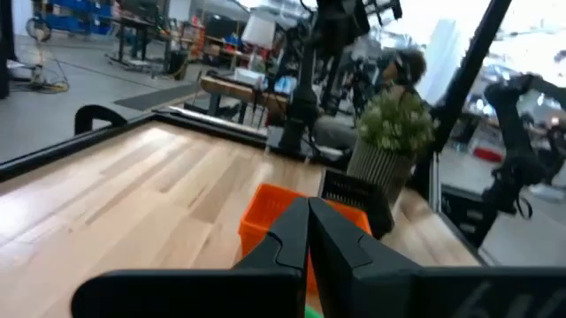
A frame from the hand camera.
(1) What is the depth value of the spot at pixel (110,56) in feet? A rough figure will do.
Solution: Roughly 17 feet.
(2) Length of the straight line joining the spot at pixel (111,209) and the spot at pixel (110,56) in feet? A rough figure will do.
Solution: Roughly 20 feet.
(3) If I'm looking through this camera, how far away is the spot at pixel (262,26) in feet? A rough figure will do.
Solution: Roughly 8 feet.
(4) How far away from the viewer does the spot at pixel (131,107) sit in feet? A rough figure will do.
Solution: Roughly 11 feet.
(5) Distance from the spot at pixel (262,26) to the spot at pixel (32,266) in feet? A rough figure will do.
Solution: Roughly 8 feet.
